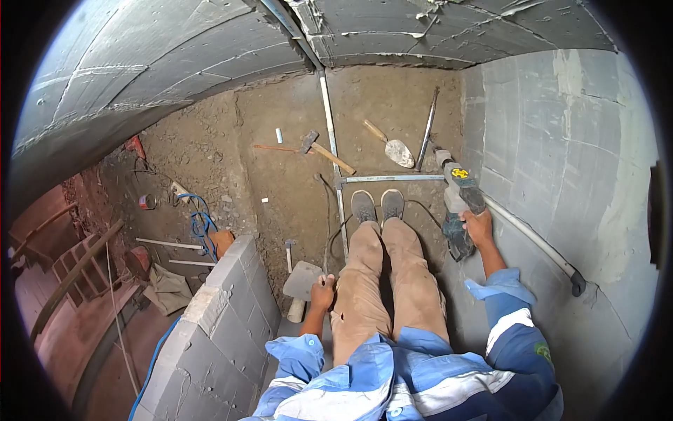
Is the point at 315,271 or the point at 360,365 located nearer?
the point at 360,365

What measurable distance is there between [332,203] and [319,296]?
0.57 meters

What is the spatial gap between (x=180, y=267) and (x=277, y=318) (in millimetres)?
824

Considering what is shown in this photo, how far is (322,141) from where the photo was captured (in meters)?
0.95

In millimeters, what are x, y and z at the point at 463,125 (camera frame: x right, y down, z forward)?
(571, -395, 774)

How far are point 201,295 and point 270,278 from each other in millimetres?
601

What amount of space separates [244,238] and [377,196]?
0.72 meters

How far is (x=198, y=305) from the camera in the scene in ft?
2.06

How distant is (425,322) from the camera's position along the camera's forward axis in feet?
1.69

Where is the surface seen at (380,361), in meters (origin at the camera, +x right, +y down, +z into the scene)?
(0.071, 0.232, 0.278)

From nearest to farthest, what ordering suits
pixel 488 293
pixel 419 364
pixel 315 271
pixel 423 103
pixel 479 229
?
1. pixel 419 364
2. pixel 488 293
3. pixel 479 229
4. pixel 423 103
5. pixel 315 271

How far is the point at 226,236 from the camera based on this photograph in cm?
99.6

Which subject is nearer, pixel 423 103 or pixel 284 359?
pixel 284 359

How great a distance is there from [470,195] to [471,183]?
0.201 ft

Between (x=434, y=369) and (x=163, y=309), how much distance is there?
6.029 feet

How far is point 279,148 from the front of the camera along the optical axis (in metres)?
0.96

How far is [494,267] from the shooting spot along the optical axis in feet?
1.29

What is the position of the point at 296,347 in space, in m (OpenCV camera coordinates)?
(-0.087, 0.299, 0.414)

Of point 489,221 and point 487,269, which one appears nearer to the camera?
point 487,269

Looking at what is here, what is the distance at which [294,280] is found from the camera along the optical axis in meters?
1.23

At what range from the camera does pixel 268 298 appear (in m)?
1.20

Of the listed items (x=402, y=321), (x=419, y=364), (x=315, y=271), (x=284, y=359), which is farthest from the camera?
(x=315, y=271)

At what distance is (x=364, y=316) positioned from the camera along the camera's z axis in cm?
58.2
